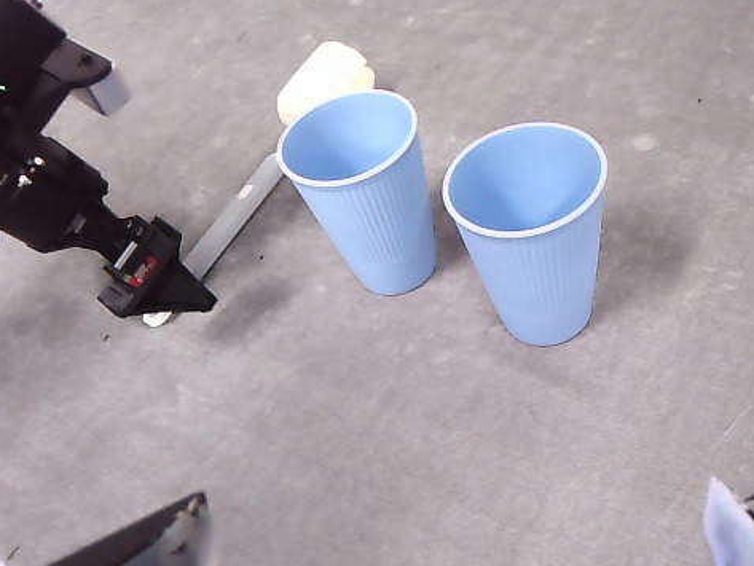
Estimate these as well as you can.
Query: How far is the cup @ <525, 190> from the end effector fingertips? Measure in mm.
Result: 302 millimeters
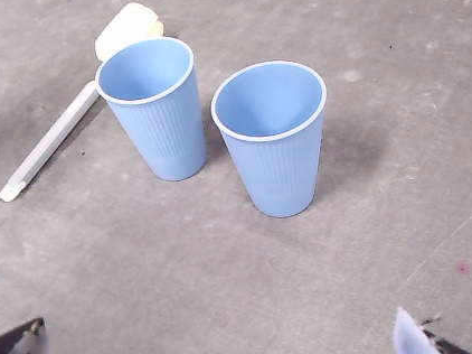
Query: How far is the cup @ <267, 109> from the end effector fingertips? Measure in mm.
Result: 304 millimeters
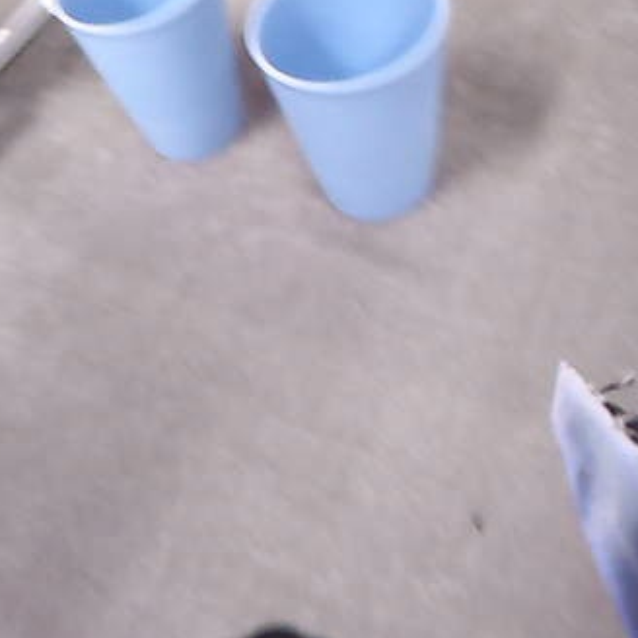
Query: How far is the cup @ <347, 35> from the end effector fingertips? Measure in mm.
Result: 303 millimeters
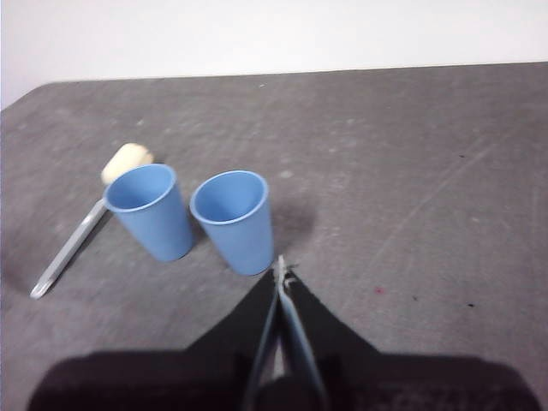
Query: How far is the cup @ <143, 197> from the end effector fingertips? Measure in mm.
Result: 387 millimeters
